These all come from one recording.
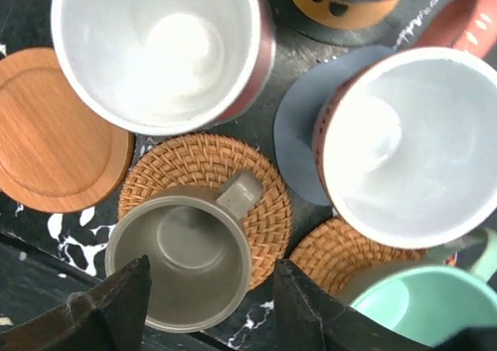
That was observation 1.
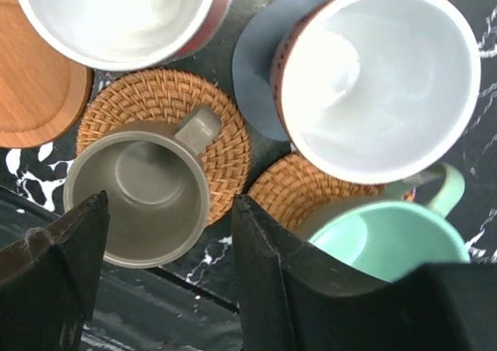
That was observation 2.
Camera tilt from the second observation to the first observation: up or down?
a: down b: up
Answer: b: up
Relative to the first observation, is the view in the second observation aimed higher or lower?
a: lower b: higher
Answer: a: lower
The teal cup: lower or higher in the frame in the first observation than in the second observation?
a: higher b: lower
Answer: b: lower
